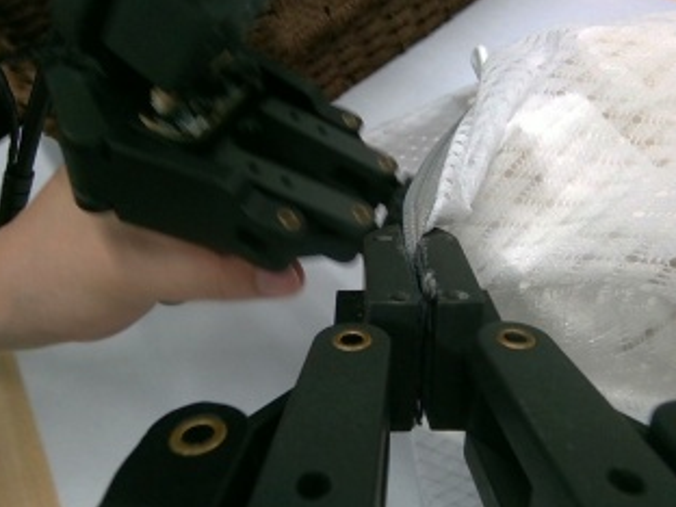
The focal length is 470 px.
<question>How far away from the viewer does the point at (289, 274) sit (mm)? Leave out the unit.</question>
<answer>151</answer>
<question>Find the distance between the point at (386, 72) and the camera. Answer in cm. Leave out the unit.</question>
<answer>37.0</answer>
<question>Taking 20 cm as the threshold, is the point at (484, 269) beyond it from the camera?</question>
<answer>no</answer>
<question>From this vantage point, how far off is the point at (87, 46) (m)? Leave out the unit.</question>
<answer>0.129</answer>
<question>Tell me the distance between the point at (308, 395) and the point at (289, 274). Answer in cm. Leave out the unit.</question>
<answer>9.1</answer>
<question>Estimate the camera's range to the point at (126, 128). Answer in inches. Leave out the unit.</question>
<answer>5.0</answer>
